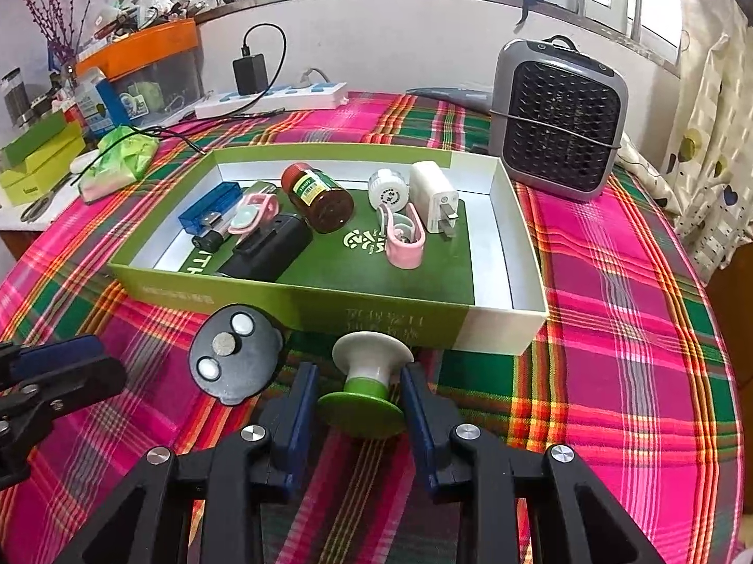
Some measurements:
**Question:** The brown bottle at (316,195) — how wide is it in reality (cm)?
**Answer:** approx. 3.0 centimetres

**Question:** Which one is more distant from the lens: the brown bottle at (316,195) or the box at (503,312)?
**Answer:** the brown bottle

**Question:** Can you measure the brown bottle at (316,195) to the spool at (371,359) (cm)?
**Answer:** approx. 11.2 centimetres

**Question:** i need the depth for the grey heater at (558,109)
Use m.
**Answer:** approx. 0.179 metres

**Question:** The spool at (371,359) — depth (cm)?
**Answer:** approx. 11.8 centimetres

